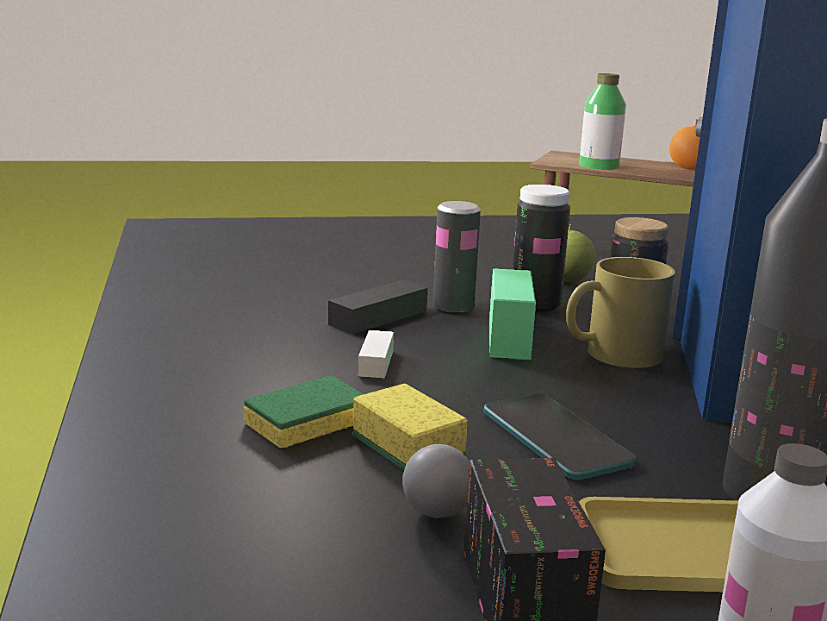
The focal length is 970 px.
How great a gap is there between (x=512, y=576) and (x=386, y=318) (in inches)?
23.93

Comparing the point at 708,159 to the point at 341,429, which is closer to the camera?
the point at 341,429

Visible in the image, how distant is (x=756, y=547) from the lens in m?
0.59

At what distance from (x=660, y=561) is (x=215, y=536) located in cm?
32.9

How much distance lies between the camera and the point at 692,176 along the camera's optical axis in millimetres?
1347

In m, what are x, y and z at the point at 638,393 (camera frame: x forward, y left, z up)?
(1.004, -0.233, -0.086)

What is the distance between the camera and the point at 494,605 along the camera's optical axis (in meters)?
0.61

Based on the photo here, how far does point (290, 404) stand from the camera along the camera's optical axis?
88.6 centimetres

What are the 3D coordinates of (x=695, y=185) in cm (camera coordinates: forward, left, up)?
(109.4, -31.8, 14.1)

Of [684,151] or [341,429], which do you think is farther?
[684,151]

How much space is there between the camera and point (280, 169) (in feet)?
16.76

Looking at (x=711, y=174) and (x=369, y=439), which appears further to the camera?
(x=711, y=174)

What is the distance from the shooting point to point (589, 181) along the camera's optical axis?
16.825 ft

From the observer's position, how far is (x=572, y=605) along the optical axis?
1.969 feet

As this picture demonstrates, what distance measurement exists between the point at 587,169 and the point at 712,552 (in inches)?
29.30

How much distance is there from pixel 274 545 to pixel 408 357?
0.39 m

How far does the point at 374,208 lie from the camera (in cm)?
437.2
